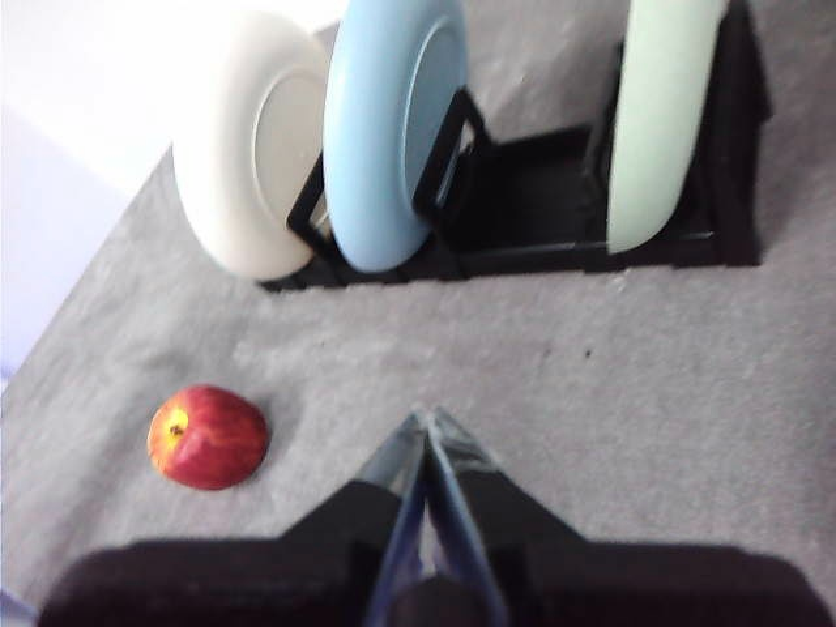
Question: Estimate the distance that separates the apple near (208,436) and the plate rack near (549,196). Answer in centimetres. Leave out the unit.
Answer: 28.1

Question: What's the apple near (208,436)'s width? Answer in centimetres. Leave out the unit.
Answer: 8.1

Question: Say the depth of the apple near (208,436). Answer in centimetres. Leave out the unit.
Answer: 38.9

